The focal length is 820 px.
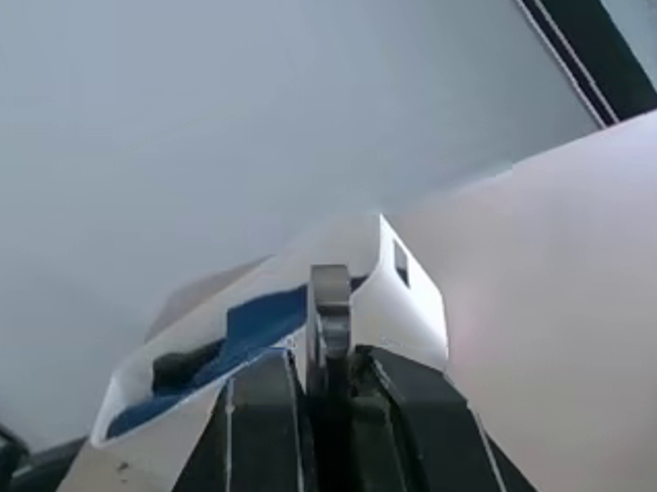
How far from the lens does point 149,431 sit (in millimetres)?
548

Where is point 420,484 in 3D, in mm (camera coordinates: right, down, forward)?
(8, 20, 68)

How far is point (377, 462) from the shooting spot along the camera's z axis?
72 mm

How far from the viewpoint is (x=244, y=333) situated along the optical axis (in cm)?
56.0

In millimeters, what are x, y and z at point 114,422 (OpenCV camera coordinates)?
(-155, 128, 574)

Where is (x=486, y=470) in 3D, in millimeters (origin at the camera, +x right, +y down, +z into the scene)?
(13, 19, 70)

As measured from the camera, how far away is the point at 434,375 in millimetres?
85

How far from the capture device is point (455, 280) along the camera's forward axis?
55.9 centimetres

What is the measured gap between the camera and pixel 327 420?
0.08 metres

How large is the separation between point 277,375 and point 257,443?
12mm

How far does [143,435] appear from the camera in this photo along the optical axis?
552 millimetres

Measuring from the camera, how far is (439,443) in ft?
0.24

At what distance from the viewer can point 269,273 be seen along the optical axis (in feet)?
1.93
